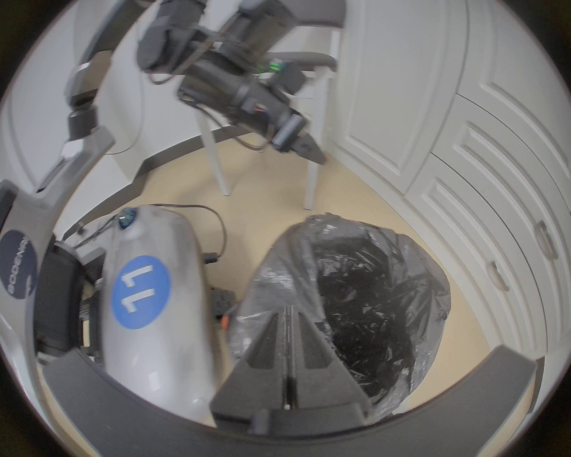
- If you measured straight from point (216, 267) to point (154, 291) with a ruler, what would you get? Answer in a sentence.
- My estimate is 29.0cm.
- What distance separates point (185, 183) from the camera? Answer in a sentence.
- I'd estimate 67.7cm.
- Depth of point (288, 211) minus depth of point (154, 291)? Tell me briefly.
- Estimated 39.6cm.
- Let me know the depth of point (296, 194). Tell me briefly.
- About 58.7cm from the camera.
- Compute the depth of point (365, 112) in camera coordinates. Tell me briefly.
- 43.9cm or so.
- Point (279, 221) is how far from the camera? Tell me briefly.
- 51.4cm.
